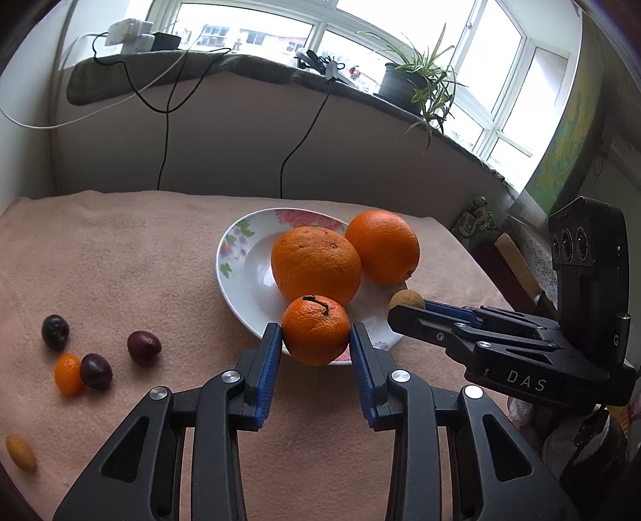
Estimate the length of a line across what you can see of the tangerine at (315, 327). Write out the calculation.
Physical span ≈ 3.5 cm
Edges: (310, 365), (320, 295)
Span in the image = sqrt((320 - 310)^2 + (365 - 295)^2) = 71 px
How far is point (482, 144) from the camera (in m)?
1.53
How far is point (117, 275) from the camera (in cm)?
16.3
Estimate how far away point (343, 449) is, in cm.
12.8
